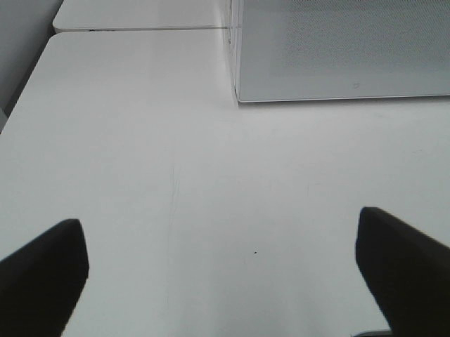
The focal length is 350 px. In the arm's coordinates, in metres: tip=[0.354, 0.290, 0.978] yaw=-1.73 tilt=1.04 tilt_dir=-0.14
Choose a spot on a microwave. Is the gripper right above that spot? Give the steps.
Microwave: pixel (297, 49)
Spot straight below the gripper: below the picture
Gap right in the picture ≈ 0.097 m
Gap up in the picture ≈ 0.352 m
Picture right, in the arm's axes = (cos(yaw), sin(yaw)) = (cos(-1.73), sin(-1.73)) = (-0.159, -0.987)
Picture up, in the arm's axes = (-sin(yaw), cos(yaw)) = (0.987, -0.159)
Move = gap right × picture right + gap up × picture up = 0.097 × (-0.159, -0.987) + 0.352 × (0.987, -0.159) = (0.332, -0.152) m
New position = tip + move = (0.354, 0.290) + (0.332, -0.152) = (0.686, 0.138) m
Length of the move = √(0.332² + (-0.152)²) = 0.365 m
Lined up (within 0.02 m)? 0.365 ≥ 0.02, so no
